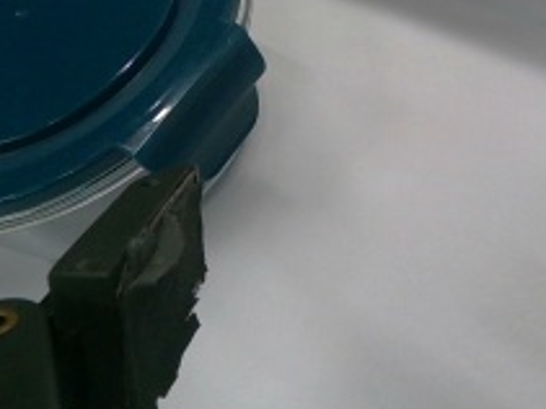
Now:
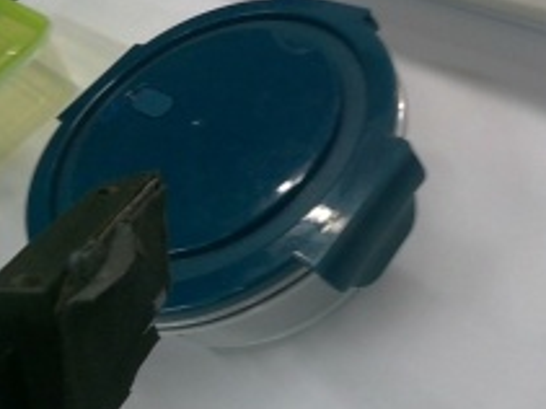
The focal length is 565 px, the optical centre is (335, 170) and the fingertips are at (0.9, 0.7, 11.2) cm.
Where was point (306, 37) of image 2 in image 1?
out of view
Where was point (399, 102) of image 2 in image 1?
out of view
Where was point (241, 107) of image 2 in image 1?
out of view
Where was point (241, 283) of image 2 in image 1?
[58, 176]
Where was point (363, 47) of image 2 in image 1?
out of view
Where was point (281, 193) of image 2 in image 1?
[107, 83]
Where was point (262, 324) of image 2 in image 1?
[83, 221]
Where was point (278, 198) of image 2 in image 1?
[103, 88]
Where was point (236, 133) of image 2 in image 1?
[63, 23]
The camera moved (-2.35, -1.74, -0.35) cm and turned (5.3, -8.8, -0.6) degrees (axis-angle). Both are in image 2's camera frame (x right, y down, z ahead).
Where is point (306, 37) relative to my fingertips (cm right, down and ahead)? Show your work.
Match in image 1: out of view, so can't triangulate
Estimated depth ~ 22.2 cm
Right of the camera = (x - centre x) * depth / focal length = (306 - 335) * 22.2 / 565 = -1.1 cm
Down from the camera = (y - centre y) * depth / focal length = (37 - 170) * 22.2 / 565 = -5.2 cm
From the fingertips = (right, down, depth) - fingertips = (-1.1, -5.2, 22.2) - (0.9, 0.7, 11.2) = (-2.0, -5.9, 11.0) cm
Would the fingertips close on that exact spot? no
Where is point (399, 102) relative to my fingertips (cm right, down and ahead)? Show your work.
Match in image 1: out of view, so can't triangulate
Estimated depth ~ 18.7 cm
Right of the camera = (x - centre x) * depth / focal length = (399 - 335) * 18.7 / 565 = 2.1 cm
Down from the camera = (y - centre y) * depth / focal length = (102 - 170) * 18.7 / 565 = -2.3 cm
From the fingertips = (right, down, depth) - fingertips = (2.1, -2.3, 18.7) - (0.9, 0.7, 11.2) = (1.2, -3.0, 7.5) cm
Would the fingertips close on that exact spot? no
